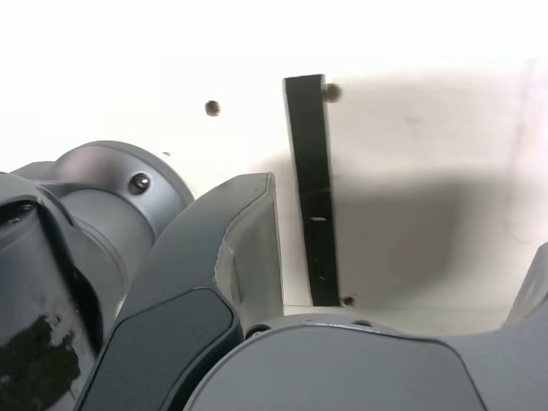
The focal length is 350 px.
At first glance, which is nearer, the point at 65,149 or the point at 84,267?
the point at 84,267

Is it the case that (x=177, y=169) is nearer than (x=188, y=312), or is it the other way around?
(x=188, y=312)

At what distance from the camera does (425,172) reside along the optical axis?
0.186 m

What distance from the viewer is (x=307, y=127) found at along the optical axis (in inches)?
7.30

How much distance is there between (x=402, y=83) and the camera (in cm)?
16.8

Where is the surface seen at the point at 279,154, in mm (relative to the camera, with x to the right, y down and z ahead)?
(3, -28, 195)

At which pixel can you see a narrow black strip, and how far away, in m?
(313, 200), 0.204 m

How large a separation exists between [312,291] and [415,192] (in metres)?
0.094

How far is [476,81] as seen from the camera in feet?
0.533

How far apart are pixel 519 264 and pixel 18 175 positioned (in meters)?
0.310

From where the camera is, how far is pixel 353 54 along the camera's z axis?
16.6 cm

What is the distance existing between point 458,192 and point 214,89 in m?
0.142

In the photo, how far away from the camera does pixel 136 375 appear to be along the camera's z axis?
6.0 cm

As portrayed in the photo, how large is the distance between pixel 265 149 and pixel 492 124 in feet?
0.374

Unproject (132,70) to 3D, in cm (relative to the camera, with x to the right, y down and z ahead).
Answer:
(-7.6, -7.3, 18.7)

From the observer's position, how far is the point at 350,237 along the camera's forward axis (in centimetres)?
21.1

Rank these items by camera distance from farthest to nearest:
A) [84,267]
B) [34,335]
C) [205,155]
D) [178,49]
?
[205,155], [178,49], [84,267], [34,335]

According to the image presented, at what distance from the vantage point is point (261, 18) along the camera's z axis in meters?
0.166
